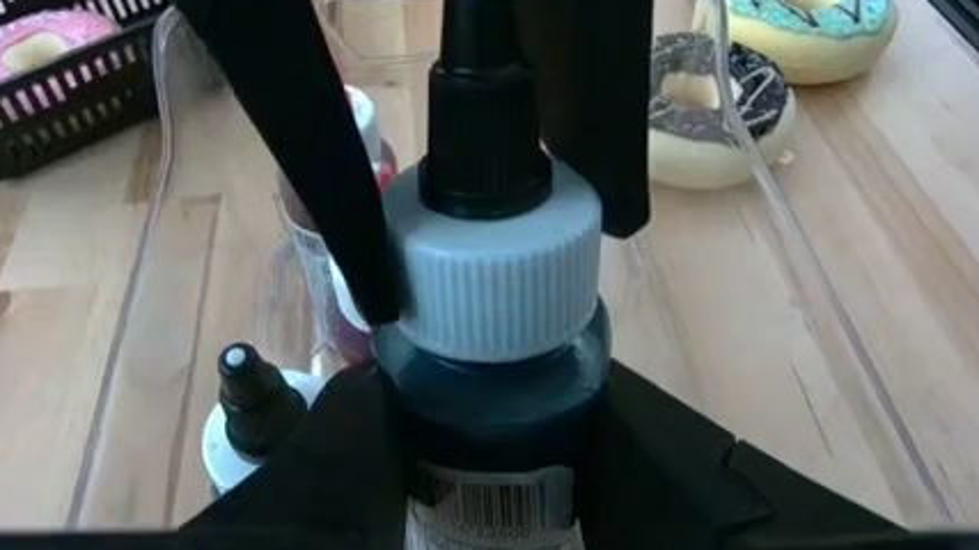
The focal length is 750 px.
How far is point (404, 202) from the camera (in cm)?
8.5
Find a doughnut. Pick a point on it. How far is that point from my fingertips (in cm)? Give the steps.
Where the fingertips would meet: at (492, 374), depth ≈ 11.0 cm
Doughnut: at (812, 8), depth ≈ 34.3 cm
Ahead = object depth − fingertip depth = 34.3 − 11.0 = 23.3 cm
Right of the fingertips ≈ 17.1 cm
Down from the fingertips ≈ -12.9 cm
Distance = √(ahead² + right² + down²) = √(23.3² + 17.1² + (-12.9)²) = 31.6 cm
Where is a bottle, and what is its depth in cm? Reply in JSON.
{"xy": [267, 395], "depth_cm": 12.8}
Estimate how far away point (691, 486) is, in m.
0.065
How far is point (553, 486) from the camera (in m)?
0.089
